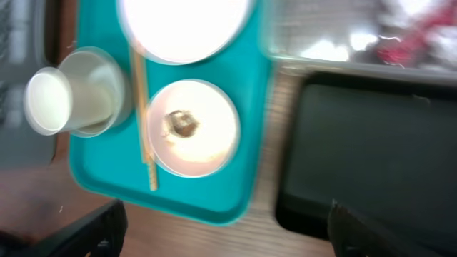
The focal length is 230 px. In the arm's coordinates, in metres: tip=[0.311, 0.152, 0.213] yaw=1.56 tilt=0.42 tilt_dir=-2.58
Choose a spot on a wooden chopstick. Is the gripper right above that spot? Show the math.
Wooden chopstick: at (140, 81)
Spot straight below the gripper: (266, 141)
Gap right in the picture ≈ -0.187 m
Gap up in the picture ≈ 0.085 m
Picture right, in the arm's axes = (cos(yaw), sin(yaw)) = (cos(1.56), sin(1.56)) = (0.011, 1.000)
Picture up, in the arm's axes = (-sin(yaw), cos(yaw)) = (-1.000, 0.011)
Move = gap right × picture right + gap up × picture up = -0.187 × (0.011, 1.000) + 0.085 × (-1.000, 0.011) = (-0.087, -0.186) m
Target = tip + move = (0.311, 0.152) + (-0.087, -0.186) = (0.224, -0.034) m
Distance to move = √((-0.087)² + (-0.186)²) = 0.205 m
Lined up (within 0.02 m)? 0.205 ≥ 0.02, so no
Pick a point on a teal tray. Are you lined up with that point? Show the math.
Teal tray: at (208, 199)
Spot straight below the gripper: (266, 141)
Gap right in the picture ≈ -0.080 m
Gap up in the picture ≈ -0.088 m
Picture right, in the arm's axes = (cos(yaw), sin(yaw)) = (cos(1.56), sin(1.56)) = (0.011, 1.000)
Picture up, in the arm's axes = (-sin(yaw), cos(yaw)) = (-1.000, 0.011)
Move = gap right × picture right + gap up × picture up = -0.080 × (0.011, 1.000) + (-0.088) × (-1.000, 0.011) = (0.087, -0.081) m
Target = tip + move = (0.311, 0.152) + (0.087, -0.081) = (0.398, 0.071) m
Distance to move = √(0.087² + (-0.081)²) = 0.119 m
Lined up (within 0.02 m)? 0.119 ≥ 0.02, so no
